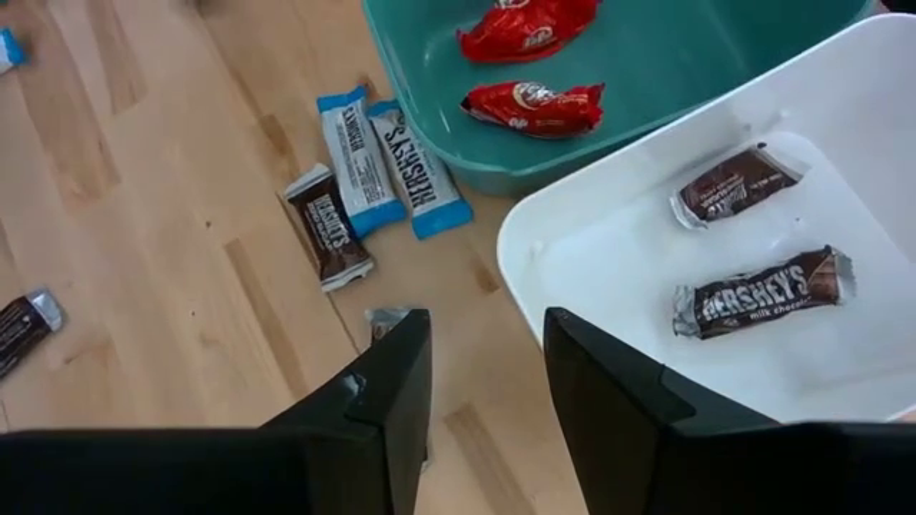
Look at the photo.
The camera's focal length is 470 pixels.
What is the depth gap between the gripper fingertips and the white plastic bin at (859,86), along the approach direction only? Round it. 5 inches.
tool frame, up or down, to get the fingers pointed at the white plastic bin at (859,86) Up.
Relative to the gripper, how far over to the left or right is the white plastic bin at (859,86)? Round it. Right: 7 inches.
